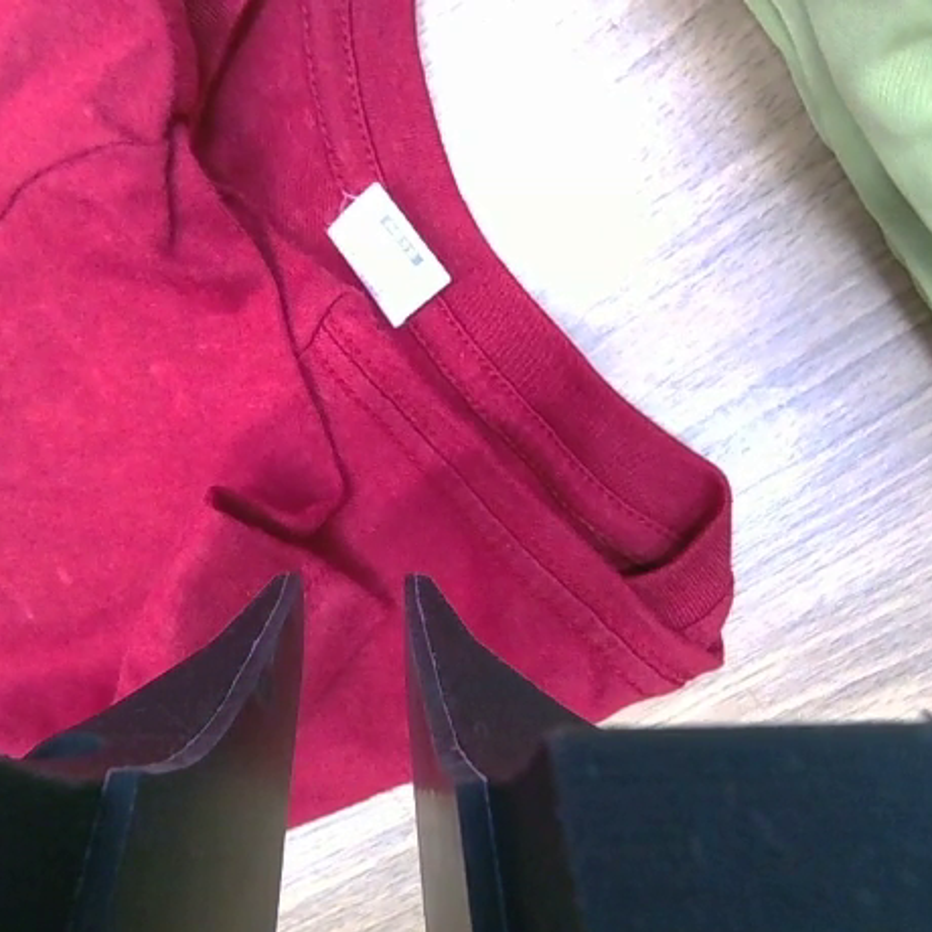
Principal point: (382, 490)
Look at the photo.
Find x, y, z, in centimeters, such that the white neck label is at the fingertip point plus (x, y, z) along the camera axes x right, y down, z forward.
(0.8, -7.1, 2.3)
